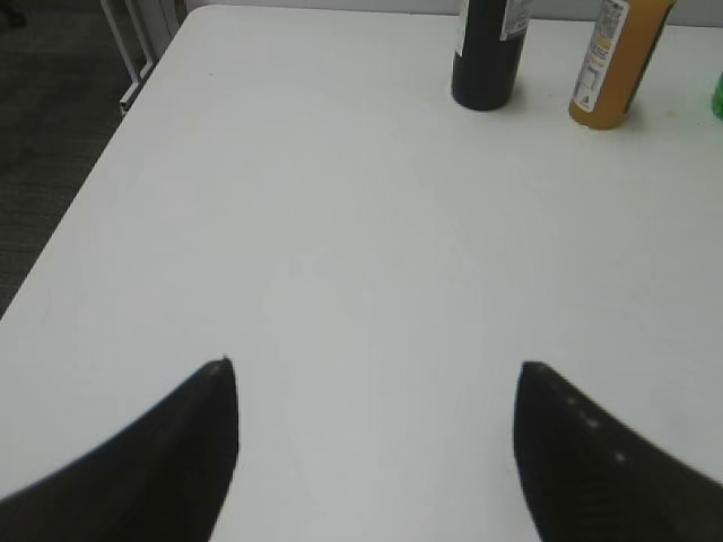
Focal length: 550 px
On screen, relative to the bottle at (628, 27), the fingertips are lower.
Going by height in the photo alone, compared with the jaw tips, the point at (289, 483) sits lower.
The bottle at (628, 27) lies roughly 44 centimeters from the fingertips.
